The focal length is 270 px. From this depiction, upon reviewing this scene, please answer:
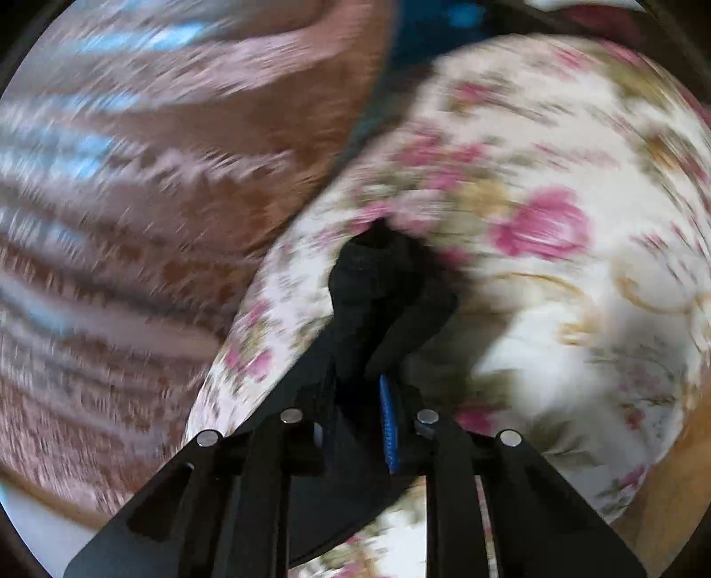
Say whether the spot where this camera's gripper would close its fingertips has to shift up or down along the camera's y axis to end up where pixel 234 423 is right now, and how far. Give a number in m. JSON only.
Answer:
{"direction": "down", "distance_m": 0.162}

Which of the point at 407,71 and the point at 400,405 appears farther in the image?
the point at 407,71

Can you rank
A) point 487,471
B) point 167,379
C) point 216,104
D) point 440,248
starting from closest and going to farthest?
point 487,471
point 440,248
point 216,104
point 167,379

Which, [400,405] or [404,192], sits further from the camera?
[404,192]

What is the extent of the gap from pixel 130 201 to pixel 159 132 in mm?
151

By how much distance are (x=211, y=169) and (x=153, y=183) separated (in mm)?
105

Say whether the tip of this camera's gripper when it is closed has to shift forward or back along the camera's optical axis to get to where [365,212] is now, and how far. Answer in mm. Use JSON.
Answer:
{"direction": "forward", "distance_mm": 165}

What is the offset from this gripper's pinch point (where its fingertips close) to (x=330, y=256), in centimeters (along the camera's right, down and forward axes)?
(-3.0, -8.6, 19.0)

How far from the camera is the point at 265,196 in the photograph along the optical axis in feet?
1.305

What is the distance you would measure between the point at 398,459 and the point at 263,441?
1.48 inches

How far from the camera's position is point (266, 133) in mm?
296

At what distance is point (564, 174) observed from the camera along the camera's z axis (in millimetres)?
124

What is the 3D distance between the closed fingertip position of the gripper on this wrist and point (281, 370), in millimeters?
206

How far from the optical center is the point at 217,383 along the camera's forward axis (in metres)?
0.511

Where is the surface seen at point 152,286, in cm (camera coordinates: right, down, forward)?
(-41.3, -2.5, 44.6)

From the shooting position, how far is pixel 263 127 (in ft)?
0.930

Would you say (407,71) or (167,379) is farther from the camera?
(167,379)

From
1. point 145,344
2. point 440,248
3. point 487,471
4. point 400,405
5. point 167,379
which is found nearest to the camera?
point 487,471

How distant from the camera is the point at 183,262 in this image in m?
0.472

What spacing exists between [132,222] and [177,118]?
242 mm

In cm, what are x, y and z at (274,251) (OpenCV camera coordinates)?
(-16.4, -9.5, 53.4)

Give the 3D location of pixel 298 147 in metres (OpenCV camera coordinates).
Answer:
(-0.080, -0.212, 0.338)

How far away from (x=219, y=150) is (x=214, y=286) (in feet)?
1.020

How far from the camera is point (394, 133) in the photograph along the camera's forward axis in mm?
317

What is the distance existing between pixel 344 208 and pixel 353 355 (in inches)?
10.42

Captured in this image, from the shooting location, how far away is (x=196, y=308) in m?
0.530

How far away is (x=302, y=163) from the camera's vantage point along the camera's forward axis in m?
0.365
